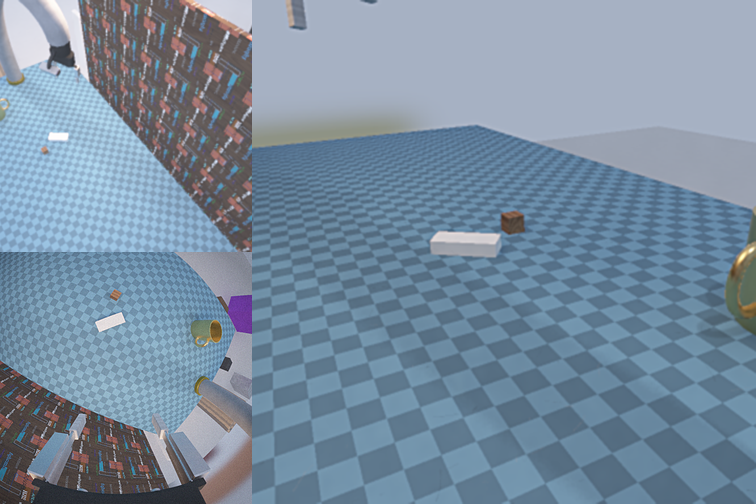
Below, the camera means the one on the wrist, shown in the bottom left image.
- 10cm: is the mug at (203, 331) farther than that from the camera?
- yes
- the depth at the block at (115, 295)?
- 27.8cm
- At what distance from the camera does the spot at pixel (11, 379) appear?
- 40.7cm
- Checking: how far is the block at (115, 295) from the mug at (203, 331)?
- 29.7cm
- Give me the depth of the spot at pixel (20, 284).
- 19.8cm
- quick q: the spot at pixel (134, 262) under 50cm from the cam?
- yes
